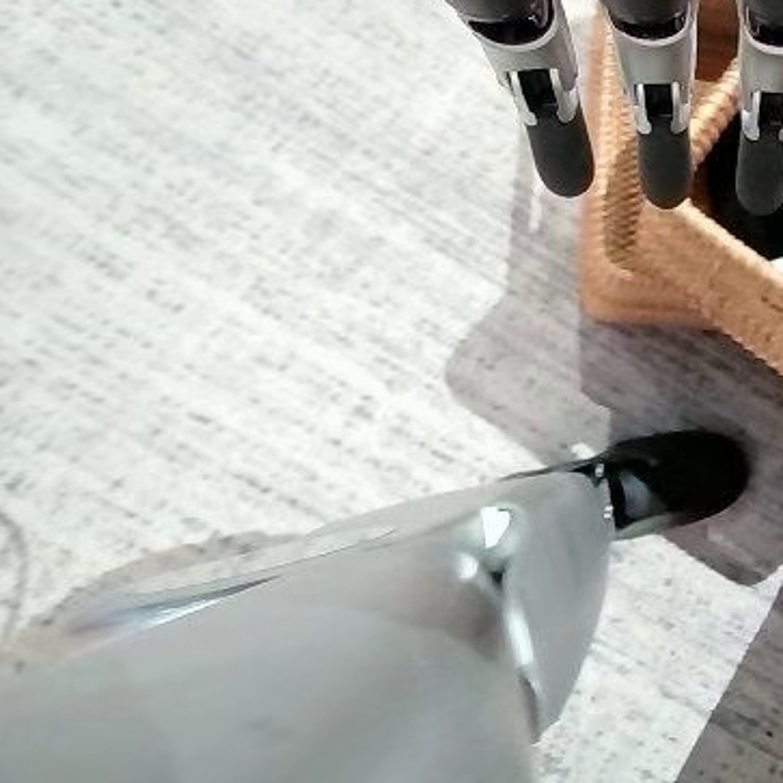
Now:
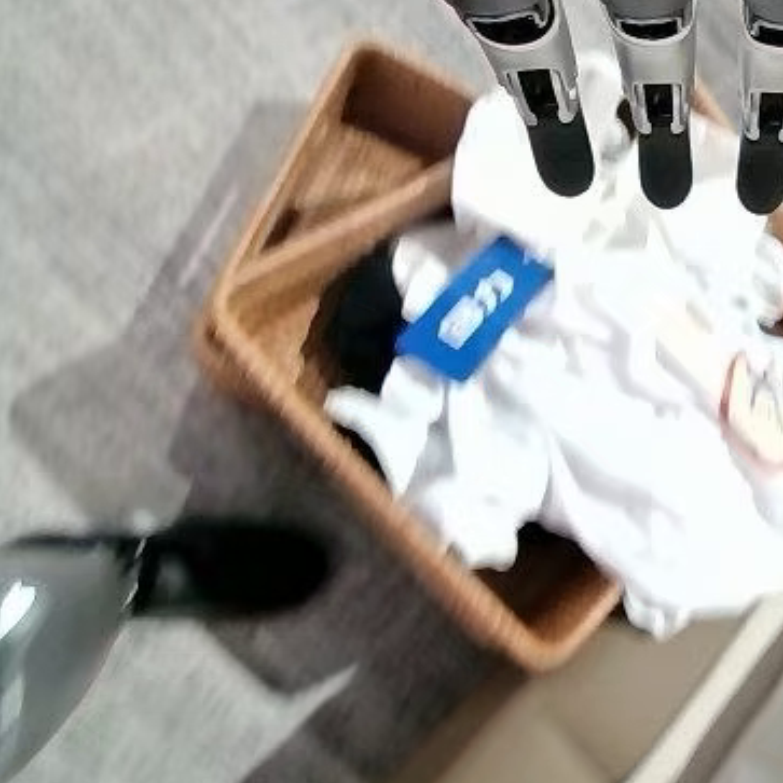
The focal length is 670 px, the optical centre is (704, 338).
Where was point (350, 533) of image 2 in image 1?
[751, 427]
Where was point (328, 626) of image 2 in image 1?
[764, 518]
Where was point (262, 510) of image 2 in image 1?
[672, 420]
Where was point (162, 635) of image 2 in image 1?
[633, 550]
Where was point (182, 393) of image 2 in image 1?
[572, 330]
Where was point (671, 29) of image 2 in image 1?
on the gripper
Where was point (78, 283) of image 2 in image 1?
[453, 252]
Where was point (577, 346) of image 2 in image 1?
out of view
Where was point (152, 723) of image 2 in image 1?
[652, 629]
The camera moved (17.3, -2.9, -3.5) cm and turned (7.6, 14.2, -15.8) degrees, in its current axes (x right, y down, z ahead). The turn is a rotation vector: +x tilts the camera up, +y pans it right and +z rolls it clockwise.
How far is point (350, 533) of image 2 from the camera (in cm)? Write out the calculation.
In image 1: (751, 427)
Lens distortion: small
Without the rotation = (751, 427) rotated by (-7.6, -14.2, 15.8) degrees = (544, 508)
Disparity in x = 544 - 350 = 194 px
Pixels from centre = 544 - 704 = -160 px
Depth = (focal length * move right - pixels from centre * move ahead) / disparity = (670 * 17.3 - (-160) * (-3.5)) / 194 = (11591 - 560) / 194 = 11031 / 194 = 56.9 cm
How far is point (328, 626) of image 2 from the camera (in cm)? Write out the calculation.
In image 1: (764, 518)
Lens distortion: small
Without the rotation = (764, 518) rotated by (-7.6, -14.2, 15.8) degrees = (530, 608)
Disparity in x = 530 - 328 = 202 px
Pixels from centre = 530 - 704 = -174 px
Depth = (focal length * move right - pixels from centre * move ahead) / disparity = (670 * 17.3 - (-174) * (-3.5)) / 202 = (11591 - 609) / 202 = 10982 / 202 = 54.4 cm
